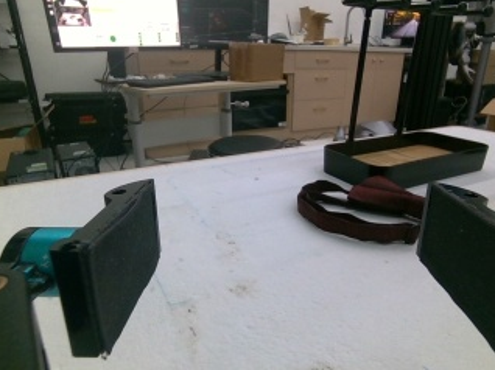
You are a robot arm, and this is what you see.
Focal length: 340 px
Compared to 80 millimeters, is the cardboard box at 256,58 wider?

Yes.

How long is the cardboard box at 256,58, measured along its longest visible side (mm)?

266 millimeters, roughly.

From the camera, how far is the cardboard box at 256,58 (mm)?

Close to 1620 millimeters.

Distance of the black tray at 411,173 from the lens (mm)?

Around 358 millimeters.

